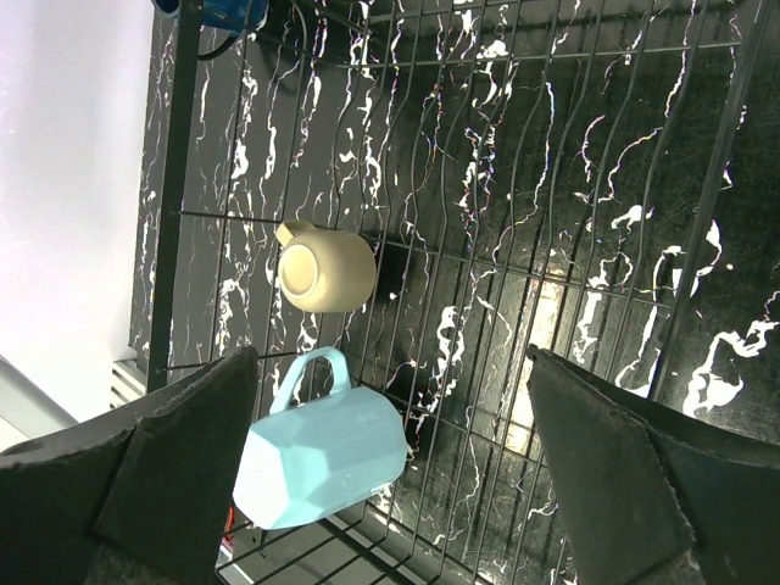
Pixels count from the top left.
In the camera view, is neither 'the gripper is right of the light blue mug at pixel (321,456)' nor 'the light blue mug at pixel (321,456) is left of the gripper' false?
Yes.
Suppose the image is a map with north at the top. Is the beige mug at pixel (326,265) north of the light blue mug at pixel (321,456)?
Yes.
